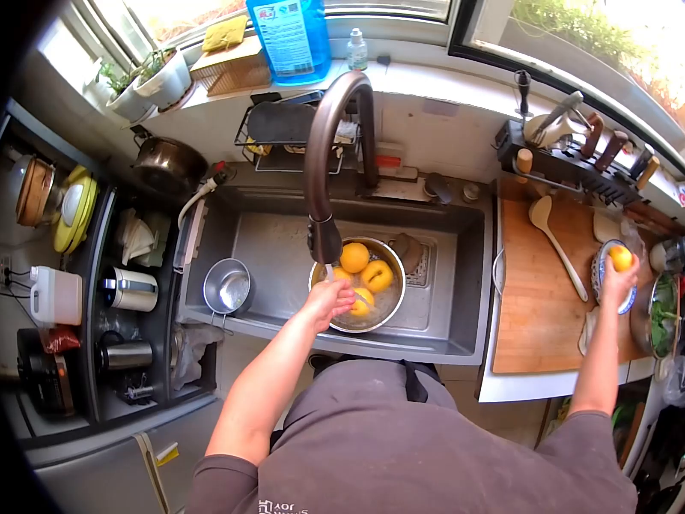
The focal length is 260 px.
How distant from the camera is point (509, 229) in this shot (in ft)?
1.70

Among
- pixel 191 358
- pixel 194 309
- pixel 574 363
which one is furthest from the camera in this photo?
pixel 191 358

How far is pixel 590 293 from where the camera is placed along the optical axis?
0.44 m

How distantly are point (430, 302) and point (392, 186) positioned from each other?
362mm

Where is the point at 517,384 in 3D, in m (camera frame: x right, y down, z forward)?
(0.399, 0.301, 0.461)

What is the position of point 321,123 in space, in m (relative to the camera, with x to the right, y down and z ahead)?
(-0.024, -0.132, 0.237)

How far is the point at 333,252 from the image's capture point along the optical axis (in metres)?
0.38

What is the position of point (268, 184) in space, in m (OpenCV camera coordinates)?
(-0.201, -0.190, 0.667)

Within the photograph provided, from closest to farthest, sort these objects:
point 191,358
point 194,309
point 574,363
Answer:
1. point 574,363
2. point 194,309
3. point 191,358

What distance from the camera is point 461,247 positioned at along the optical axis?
0.74 meters

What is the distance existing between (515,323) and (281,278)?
674 millimetres

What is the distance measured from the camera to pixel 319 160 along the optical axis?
0.25 metres

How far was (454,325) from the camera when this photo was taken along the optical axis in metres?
0.68

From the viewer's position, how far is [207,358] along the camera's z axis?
1.29 m

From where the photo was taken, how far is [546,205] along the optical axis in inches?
18.94

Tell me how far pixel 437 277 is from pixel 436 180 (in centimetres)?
31.7

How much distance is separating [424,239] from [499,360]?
1.395ft

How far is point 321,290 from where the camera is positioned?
0.48m

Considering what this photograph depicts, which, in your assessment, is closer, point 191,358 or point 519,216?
point 519,216

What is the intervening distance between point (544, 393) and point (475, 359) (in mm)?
228

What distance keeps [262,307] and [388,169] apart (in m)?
0.56
